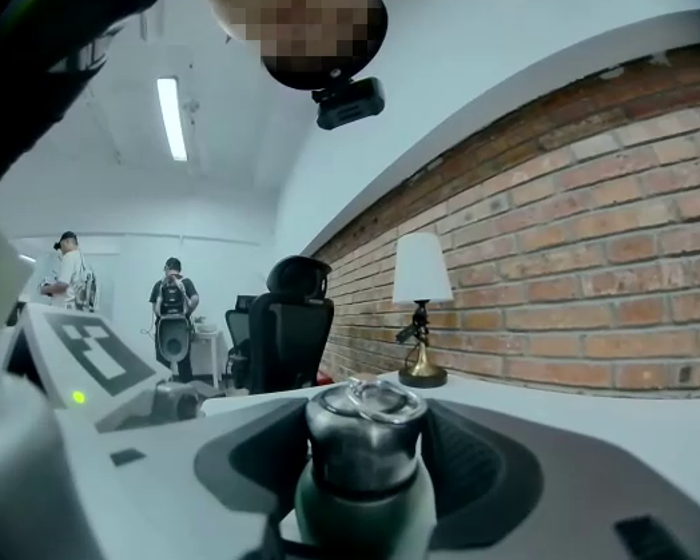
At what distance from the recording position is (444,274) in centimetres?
45.9

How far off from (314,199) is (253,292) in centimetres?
208.7

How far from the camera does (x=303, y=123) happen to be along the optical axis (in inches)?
77.70

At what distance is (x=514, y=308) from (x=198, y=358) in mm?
3161

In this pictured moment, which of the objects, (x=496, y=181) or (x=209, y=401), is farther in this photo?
(x=496, y=181)

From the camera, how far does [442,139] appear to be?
50.2cm

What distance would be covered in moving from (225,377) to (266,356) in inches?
96.14

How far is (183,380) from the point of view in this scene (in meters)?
1.66

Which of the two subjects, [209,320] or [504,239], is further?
[209,320]

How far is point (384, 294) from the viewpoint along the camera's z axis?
32.14 inches

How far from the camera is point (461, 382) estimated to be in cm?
41.4

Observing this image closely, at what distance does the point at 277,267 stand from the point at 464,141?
0.76 meters

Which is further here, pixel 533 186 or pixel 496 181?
pixel 496 181

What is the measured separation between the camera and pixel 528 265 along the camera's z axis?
1.199 feet

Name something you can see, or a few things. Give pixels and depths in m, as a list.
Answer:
- lid (362,440): 0.067 m
- black office chair (282,334): 0.694 m

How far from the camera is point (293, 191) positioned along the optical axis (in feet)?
6.49

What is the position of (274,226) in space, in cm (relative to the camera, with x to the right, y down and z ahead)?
(-120.0, -86.2, 312.5)

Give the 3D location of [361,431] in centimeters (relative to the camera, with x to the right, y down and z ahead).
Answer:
(0.4, 6.0, 6.8)
